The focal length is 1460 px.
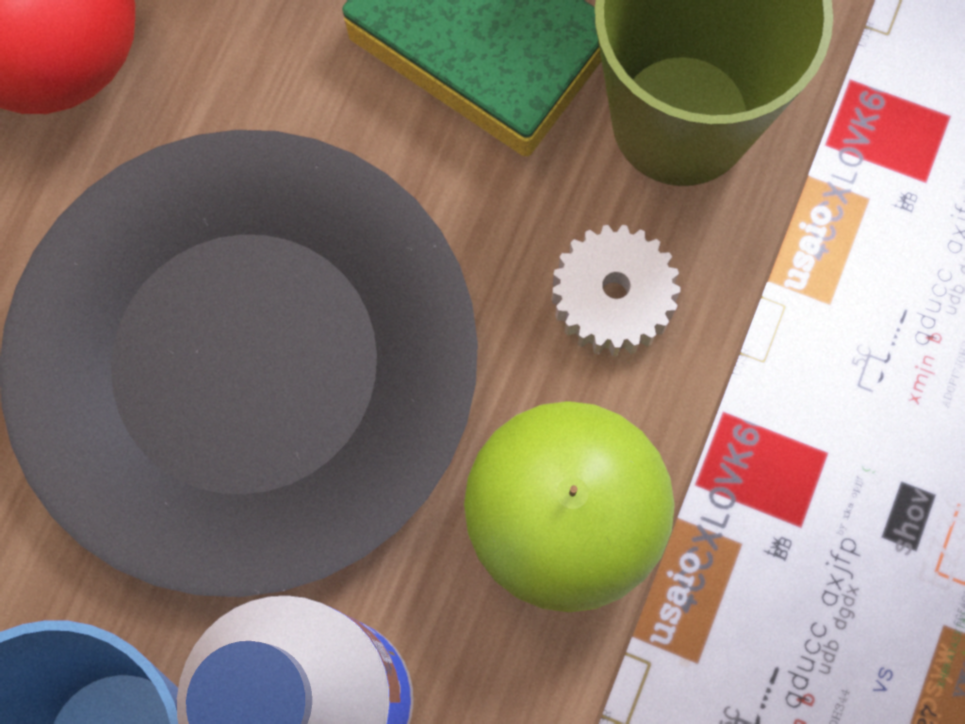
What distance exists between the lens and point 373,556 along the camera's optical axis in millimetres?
556

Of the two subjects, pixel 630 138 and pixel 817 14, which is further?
pixel 630 138

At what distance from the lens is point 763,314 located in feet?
4.431

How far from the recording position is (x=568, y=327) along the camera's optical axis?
1.842 feet

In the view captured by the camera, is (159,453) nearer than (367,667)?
No

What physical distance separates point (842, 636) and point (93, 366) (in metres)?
0.889

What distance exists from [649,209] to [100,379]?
0.744ft

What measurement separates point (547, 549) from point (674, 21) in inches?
8.57

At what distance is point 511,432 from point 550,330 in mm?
76

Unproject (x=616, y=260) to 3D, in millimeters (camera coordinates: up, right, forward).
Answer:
(39, 52, 564)

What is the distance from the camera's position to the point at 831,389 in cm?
133.3

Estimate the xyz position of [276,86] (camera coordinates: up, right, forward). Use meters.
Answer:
(0.113, -0.085, 0.600)

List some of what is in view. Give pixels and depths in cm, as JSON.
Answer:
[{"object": "cup", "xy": [704, 77], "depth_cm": 59.3}, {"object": "gear", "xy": [625, 270], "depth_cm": 56.3}]

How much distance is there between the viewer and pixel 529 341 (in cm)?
57.4

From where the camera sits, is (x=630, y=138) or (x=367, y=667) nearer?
(x=367, y=667)

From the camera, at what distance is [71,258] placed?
1.873 ft

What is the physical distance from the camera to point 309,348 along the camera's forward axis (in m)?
0.571

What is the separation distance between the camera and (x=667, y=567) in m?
1.300
